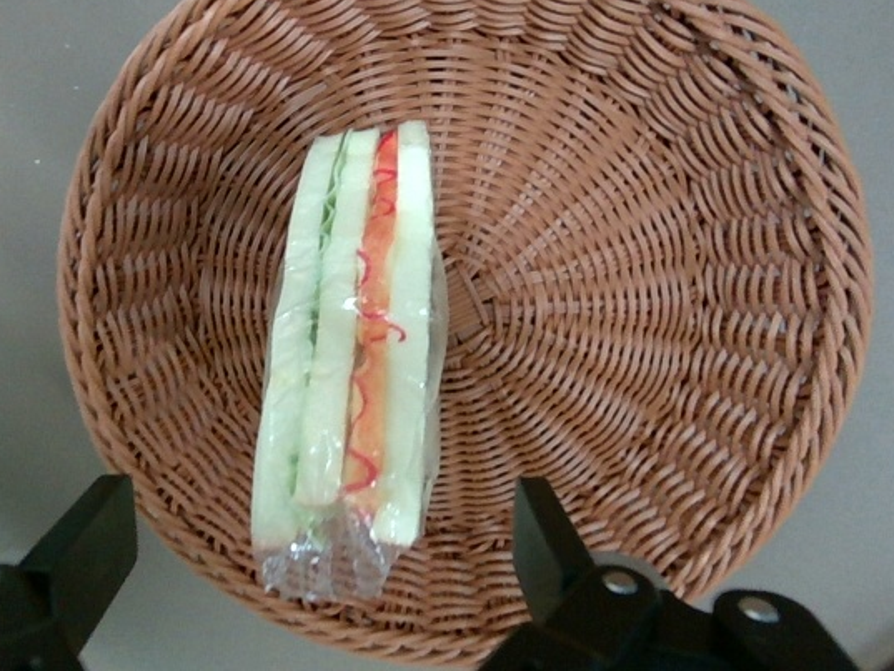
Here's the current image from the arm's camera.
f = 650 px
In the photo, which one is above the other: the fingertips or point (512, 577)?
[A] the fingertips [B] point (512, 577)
[A]
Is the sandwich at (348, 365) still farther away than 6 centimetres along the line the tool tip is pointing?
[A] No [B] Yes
[A]
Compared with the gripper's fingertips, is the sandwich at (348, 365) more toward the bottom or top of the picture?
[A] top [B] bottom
[A]
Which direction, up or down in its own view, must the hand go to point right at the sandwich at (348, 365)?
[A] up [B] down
[A]
